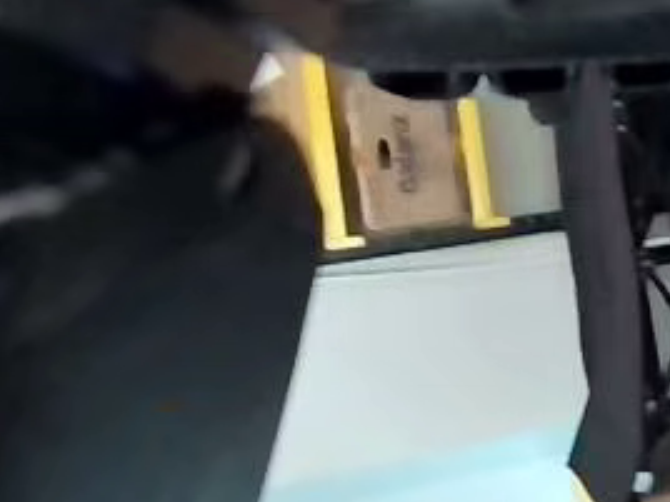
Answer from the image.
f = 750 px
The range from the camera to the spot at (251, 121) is 7cm.
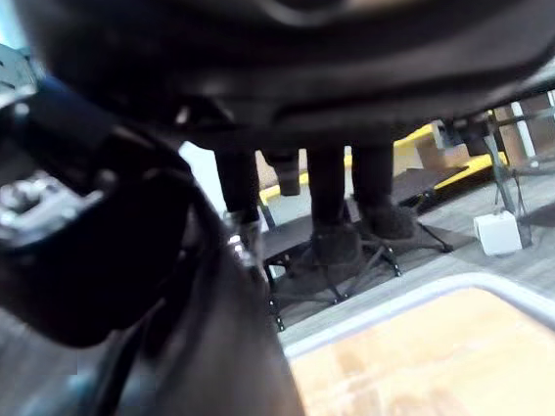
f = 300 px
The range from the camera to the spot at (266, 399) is 8cm.
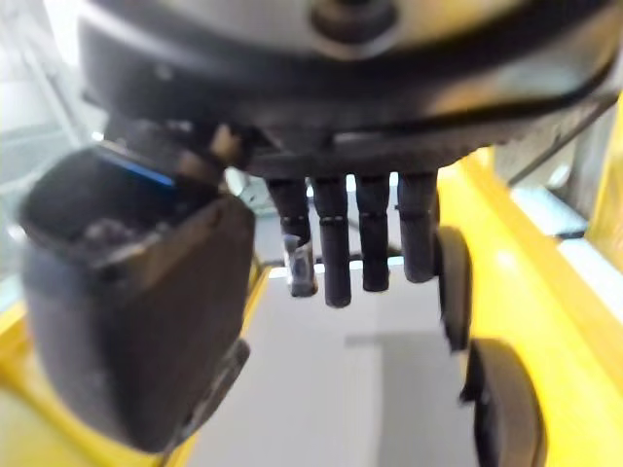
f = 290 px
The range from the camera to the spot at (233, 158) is 8cm.
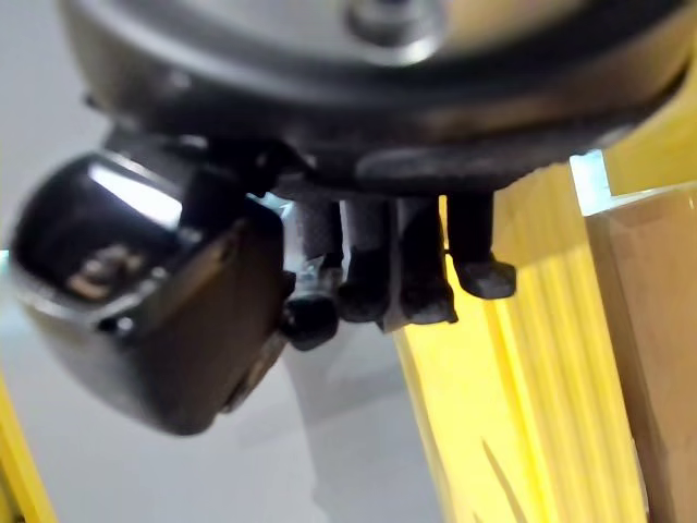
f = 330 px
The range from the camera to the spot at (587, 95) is 5cm.
